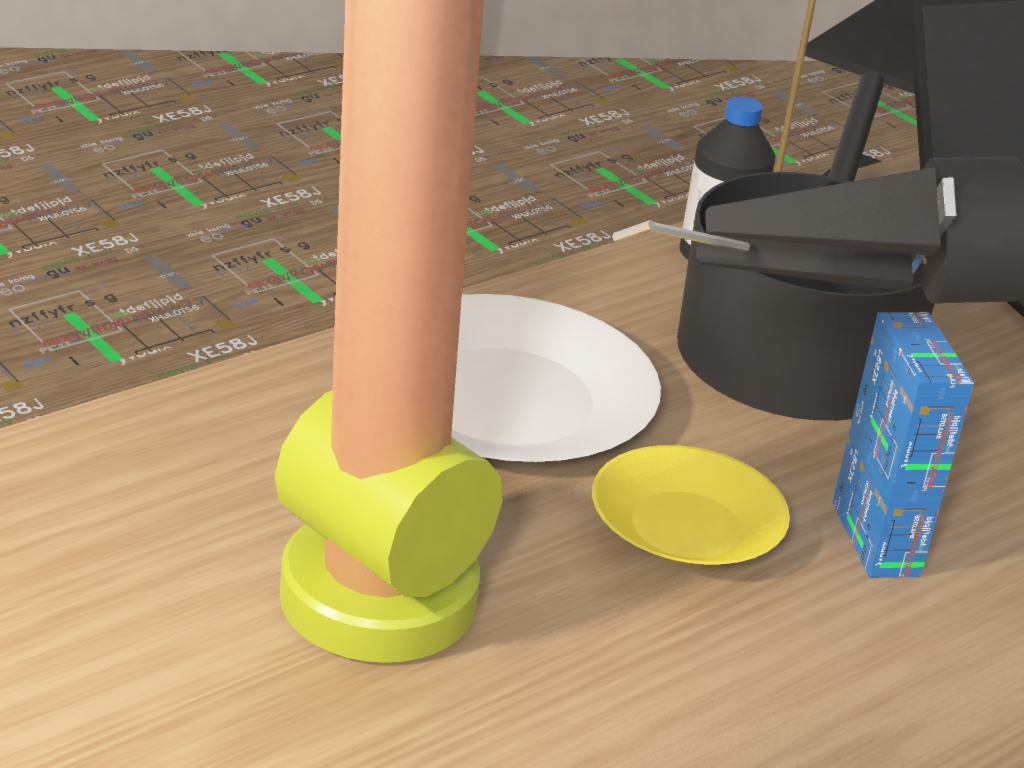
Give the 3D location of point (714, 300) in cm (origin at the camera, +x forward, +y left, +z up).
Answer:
(158.6, -15.7, 6.5)

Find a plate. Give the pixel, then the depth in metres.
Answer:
(690, 505), 1.475 metres

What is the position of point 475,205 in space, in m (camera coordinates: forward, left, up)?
(3.537, 0.063, 0.308)

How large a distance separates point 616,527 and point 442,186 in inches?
14.22

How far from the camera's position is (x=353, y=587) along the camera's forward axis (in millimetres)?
1302

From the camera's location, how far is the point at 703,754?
49.68 inches

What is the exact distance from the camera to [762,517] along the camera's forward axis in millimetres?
1457

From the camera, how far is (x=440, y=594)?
1309 millimetres

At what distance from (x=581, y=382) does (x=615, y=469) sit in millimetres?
139

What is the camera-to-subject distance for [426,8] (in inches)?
42.31

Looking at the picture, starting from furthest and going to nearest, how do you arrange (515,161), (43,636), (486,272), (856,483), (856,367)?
1. (515,161)
2. (486,272)
3. (856,367)
4. (856,483)
5. (43,636)

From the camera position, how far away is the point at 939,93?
1.873 m

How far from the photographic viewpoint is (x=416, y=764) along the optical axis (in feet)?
4.026

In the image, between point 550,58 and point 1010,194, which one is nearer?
point 1010,194

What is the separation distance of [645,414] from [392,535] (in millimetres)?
352

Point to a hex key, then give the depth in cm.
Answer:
(680, 233), 113.7 cm

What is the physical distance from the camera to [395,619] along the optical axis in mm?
1284

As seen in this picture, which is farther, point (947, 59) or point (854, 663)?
point (947, 59)

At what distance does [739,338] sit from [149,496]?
0.469 meters
